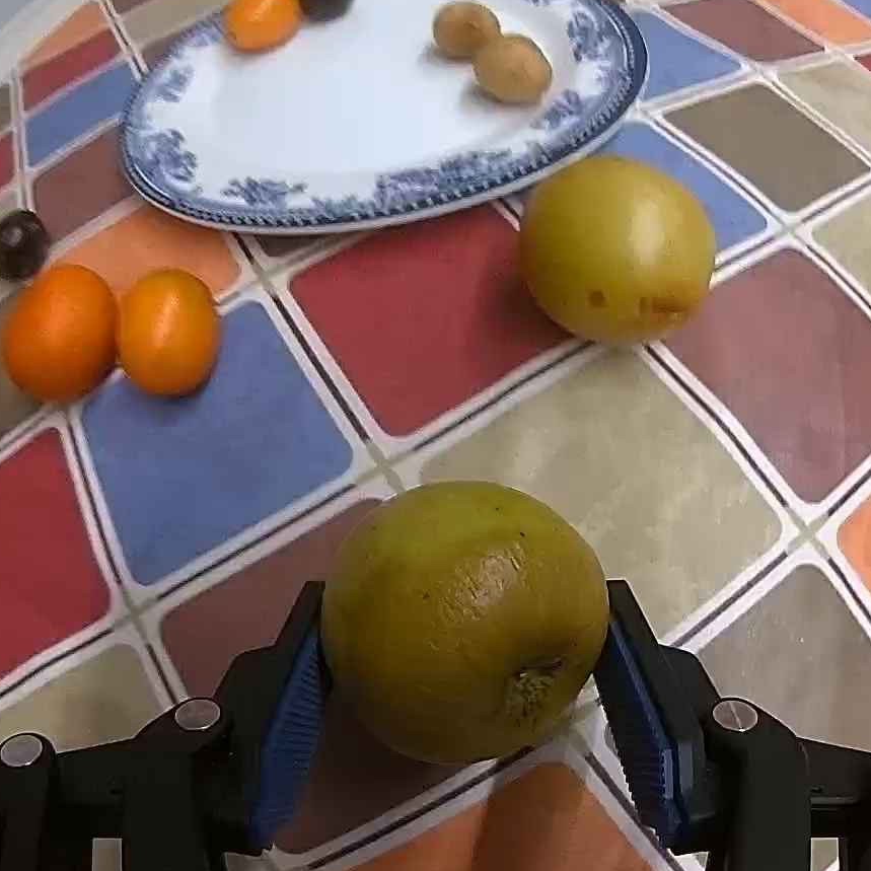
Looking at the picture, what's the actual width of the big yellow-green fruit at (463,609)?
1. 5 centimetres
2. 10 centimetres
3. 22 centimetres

1

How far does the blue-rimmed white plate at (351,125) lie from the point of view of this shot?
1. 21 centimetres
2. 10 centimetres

1

